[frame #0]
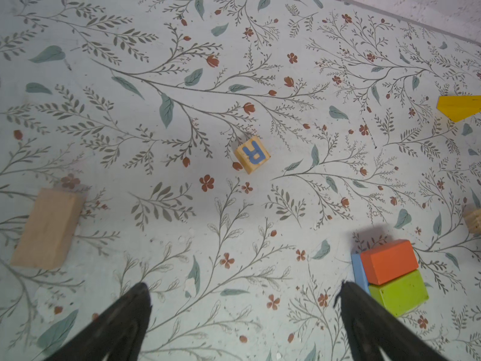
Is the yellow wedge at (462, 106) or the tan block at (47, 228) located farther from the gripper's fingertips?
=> The yellow wedge
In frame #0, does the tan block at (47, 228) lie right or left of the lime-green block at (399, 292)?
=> Left
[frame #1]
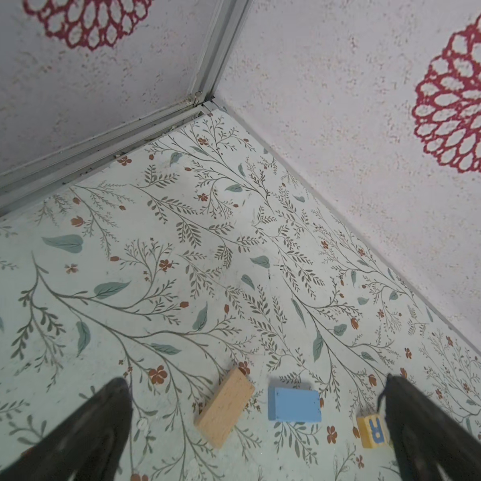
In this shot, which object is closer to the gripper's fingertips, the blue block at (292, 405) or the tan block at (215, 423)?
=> The tan block
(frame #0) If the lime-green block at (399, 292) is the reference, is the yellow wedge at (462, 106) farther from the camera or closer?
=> Farther
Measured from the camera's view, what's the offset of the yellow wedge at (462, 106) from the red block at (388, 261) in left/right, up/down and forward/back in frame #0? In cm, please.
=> Right by 19.4 cm, up by 19.3 cm, forward by 10.8 cm
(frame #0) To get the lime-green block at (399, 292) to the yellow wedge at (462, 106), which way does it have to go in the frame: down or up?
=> Up
